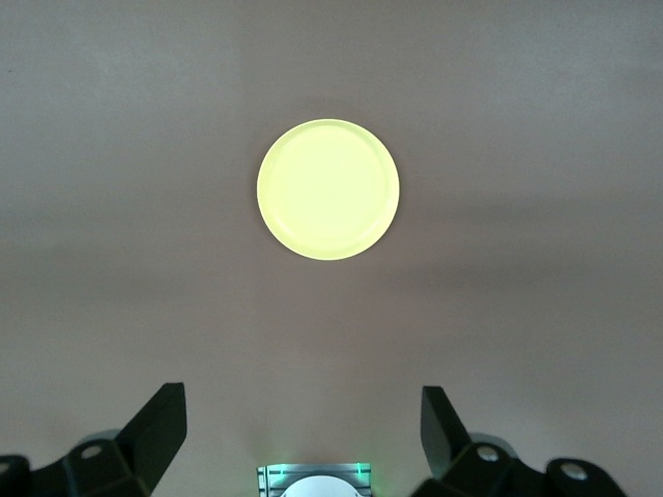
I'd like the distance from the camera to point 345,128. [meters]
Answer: Around 0.511 m
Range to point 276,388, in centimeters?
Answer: Around 63.0 cm
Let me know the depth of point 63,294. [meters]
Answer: Around 0.574 m
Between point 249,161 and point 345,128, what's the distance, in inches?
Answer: Around 5.2 in
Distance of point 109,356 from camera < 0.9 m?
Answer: Yep
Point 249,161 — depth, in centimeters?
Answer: Around 52.5 cm
